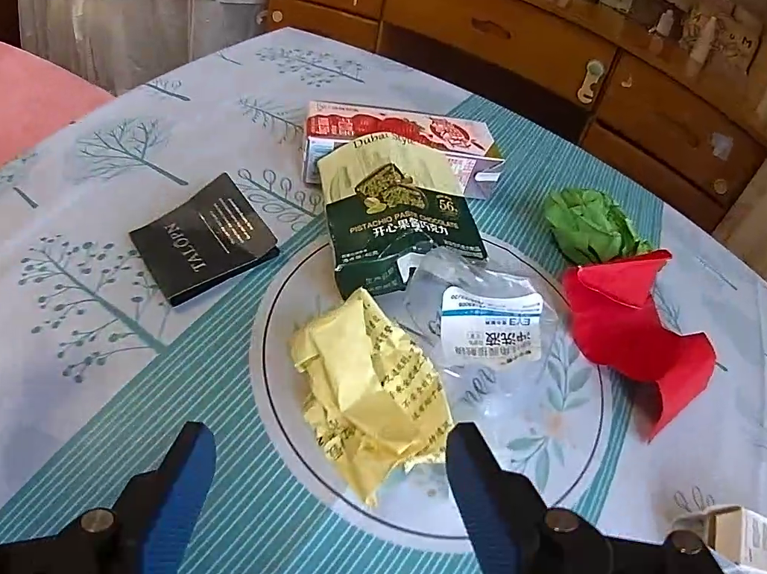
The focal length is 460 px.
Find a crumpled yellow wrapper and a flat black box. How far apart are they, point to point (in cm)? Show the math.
Crumpled yellow wrapper: at (370, 388), depth ≈ 18.0 cm
Flat black box: at (204, 239), depth ≈ 25.7 cm
Gap in the image plane ≈ 11.3 cm
Depth gap = 25.7 − 18.0 = 7.7 cm
Total distance = √(gap in the image plane² + depth gap²) = √(11.3² + 7.7²) = 13.7 cm
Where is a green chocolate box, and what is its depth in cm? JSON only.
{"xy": [393, 209], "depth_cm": 24.2}
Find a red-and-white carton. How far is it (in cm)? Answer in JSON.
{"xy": [396, 131], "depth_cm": 29.2}
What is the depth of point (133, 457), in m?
0.186
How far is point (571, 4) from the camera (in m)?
0.711
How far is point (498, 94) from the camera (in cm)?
84.0
